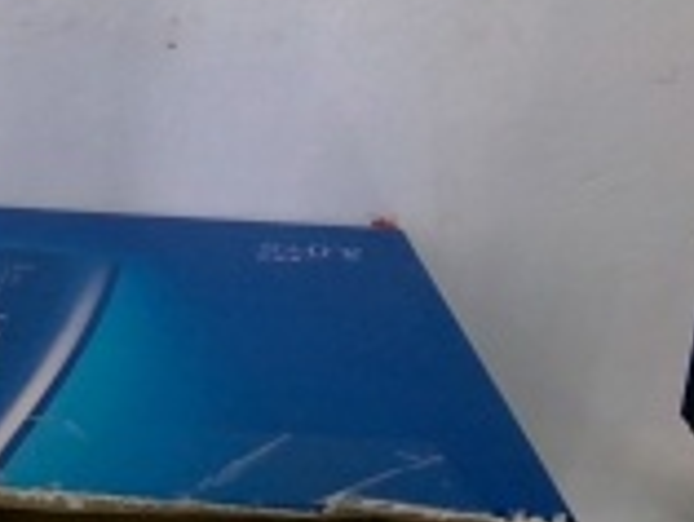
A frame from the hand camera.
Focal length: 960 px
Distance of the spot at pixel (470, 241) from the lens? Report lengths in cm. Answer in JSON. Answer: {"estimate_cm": 33.7}
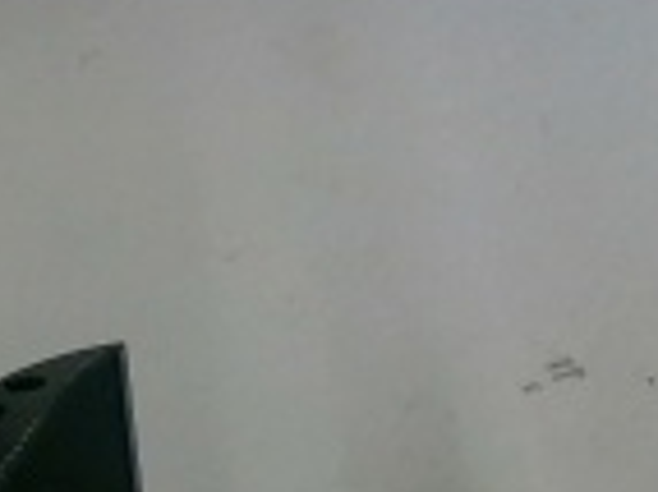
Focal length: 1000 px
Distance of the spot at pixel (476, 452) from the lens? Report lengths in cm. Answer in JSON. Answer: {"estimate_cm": 23.4}
